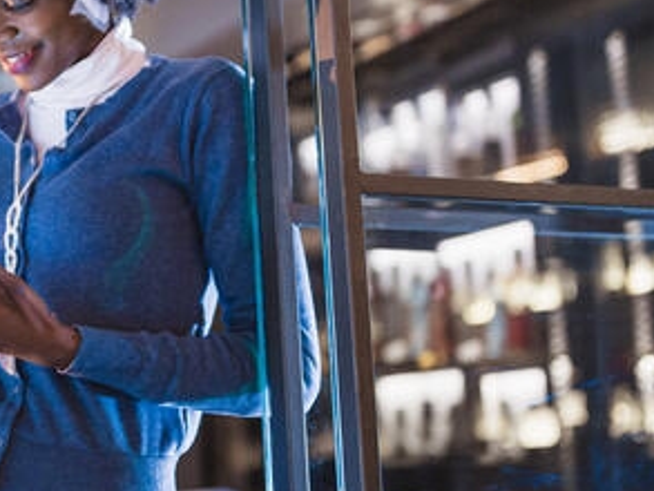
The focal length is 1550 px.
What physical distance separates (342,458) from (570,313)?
0.45 meters

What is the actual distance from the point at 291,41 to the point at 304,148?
9.4 inches

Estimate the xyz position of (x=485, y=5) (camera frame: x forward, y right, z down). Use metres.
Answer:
(2.51, 0.25, -0.38)

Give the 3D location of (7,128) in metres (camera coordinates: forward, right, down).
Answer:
(1.61, -0.33, -0.12)

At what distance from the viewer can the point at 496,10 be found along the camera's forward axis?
2534 millimetres

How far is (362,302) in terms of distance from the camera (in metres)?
1.80

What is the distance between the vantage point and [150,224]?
151cm

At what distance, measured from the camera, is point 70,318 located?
4.91ft

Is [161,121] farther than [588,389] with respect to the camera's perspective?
No

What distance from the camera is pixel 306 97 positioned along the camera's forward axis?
1.88 metres

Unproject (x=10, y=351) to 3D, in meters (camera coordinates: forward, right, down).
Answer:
(1.38, -0.29, 0.10)

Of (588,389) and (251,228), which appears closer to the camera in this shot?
(251,228)

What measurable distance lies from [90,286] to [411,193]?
518 millimetres

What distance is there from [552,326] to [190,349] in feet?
2.56

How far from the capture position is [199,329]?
1.57 meters

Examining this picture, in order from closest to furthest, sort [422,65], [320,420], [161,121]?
1. [161,121]
2. [320,420]
3. [422,65]

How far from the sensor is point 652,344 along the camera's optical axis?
214 centimetres

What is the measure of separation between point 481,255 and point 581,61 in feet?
1.85

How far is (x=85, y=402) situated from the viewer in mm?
1468

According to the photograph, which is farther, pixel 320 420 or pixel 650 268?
pixel 650 268

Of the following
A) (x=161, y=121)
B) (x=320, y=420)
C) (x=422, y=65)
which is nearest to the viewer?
(x=161, y=121)

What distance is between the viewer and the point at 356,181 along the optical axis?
1833 mm

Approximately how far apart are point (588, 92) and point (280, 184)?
73 centimetres
